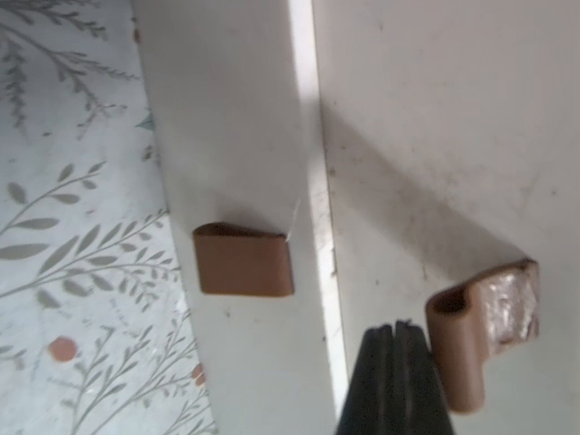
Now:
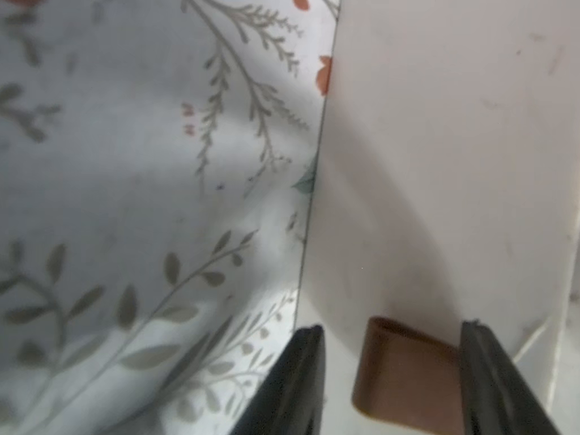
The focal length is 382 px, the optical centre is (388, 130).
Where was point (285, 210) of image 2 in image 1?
[134, 145]
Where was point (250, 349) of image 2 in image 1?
[132, 247]
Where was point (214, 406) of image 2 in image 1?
[106, 286]
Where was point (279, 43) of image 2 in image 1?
[73, 17]
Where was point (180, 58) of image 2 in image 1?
out of view
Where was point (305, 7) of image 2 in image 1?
out of view
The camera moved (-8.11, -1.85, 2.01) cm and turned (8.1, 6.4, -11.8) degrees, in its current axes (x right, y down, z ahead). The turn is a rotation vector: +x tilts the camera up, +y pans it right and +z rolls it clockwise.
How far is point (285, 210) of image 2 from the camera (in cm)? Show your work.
Same point in image 1: (134, 145)
Lens distortion: small
With the camera's turn undone = (134, 145) rotated by (-8.1, -6.4, 11.8) degrees = (62, 141)
Parallax in x = 62 - 285 = -223 px
Pixels from centre = 62 - 388 = -326 px
Depth = (focal length * move right - pixels from centre * move ahead) / parallax = (382 * (-8.11) - (-326) * 2.01) / (-223) = (-3098.02 - (-655.26)) / (-223) = -2442.76 / (-223) = 11.0 cm
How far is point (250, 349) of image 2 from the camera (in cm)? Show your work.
Same point in image 1: (132, 247)
Lens distortion: small, but non-square pixels can throw off triangulation
Depth by eye ~ 10.5 cm
